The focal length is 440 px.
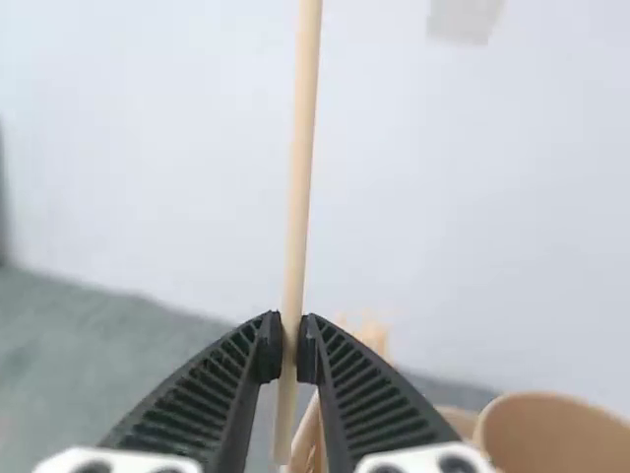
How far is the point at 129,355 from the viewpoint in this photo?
492 millimetres

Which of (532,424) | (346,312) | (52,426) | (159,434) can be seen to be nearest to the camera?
(159,434)

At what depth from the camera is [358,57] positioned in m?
0.436

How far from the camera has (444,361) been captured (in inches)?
21.08

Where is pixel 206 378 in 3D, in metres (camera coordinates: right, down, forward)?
(-0.025, 0.031, 0.096)

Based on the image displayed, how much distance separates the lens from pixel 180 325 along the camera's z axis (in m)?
0.551

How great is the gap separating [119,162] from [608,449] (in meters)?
0.544

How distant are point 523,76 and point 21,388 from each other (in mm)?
560

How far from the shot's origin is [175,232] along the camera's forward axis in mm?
561

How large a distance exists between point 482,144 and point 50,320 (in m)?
0.524

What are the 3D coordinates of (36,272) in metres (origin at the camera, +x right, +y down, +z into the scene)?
(-0.393, 0.048, 0.609)

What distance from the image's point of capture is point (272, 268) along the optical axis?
0.546 meters

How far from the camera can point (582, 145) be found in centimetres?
41.7

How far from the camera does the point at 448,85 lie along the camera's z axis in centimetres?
42.5

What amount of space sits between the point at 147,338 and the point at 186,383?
47.3 centimetres

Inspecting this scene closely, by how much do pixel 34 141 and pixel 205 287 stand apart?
28.2cm

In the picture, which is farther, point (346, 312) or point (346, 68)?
point (346, 312)

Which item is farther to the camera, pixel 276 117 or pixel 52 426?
pixel 276 117

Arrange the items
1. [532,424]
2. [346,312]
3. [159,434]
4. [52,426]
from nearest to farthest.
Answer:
[159,434] → [532,424] → [52,426] → [346,312]

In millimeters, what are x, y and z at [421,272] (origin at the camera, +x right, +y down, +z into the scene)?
(110, 40, 501)

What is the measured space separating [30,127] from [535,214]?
60.1 centimetres

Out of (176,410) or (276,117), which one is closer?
(176,410)

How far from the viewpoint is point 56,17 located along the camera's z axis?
0.495 metres
